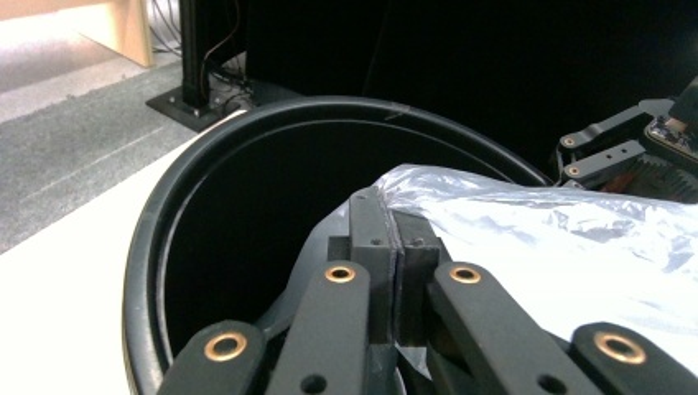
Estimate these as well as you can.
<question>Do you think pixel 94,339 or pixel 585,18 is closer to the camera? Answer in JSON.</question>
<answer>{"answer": "pixel 94,339"}</answer>
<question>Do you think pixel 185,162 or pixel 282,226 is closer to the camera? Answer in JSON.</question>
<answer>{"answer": "pixel 185,162"}</answer>
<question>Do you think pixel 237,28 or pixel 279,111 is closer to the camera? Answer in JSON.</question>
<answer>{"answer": "pixel 279,111"}</answer>
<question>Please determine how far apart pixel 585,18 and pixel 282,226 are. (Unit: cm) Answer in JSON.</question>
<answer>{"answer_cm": 103.2}</answer>
